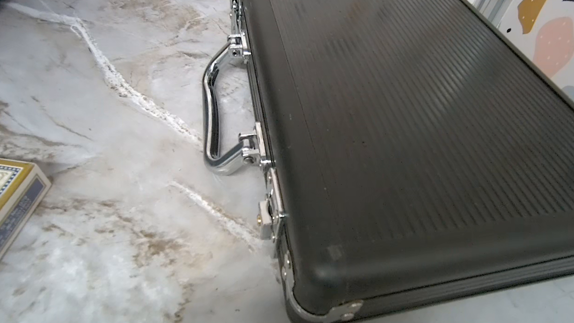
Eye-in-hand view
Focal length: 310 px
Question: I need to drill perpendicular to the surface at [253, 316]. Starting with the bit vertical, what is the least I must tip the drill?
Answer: 0°.

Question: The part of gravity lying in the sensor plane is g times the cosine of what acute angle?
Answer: 47°.

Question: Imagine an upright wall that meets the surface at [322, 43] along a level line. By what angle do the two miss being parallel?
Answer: 89°.

